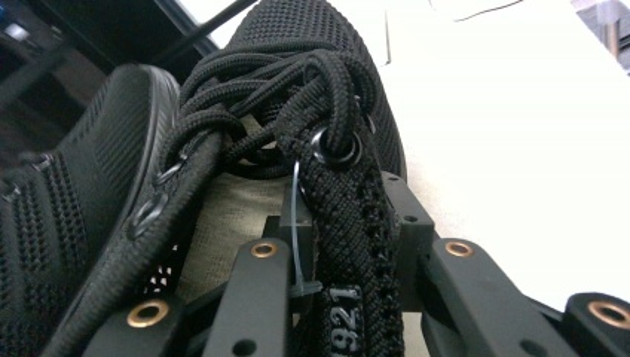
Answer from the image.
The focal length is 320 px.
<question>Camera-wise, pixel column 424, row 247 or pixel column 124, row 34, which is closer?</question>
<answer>Pixel column 424, row 247, I think.</answer>
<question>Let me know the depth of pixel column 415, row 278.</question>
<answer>That's 0.078 m.</answer>
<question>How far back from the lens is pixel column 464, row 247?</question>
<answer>0.073 m, roughly.</answer>
